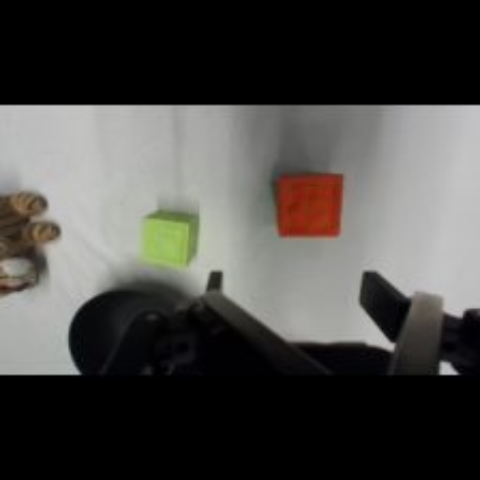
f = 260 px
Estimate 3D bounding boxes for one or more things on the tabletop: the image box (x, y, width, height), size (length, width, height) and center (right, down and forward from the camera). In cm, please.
- green block: [141, 210, 58, 58], [6.1, 6.0, 4.9], [-8.4, -0.4, 32.8] cm

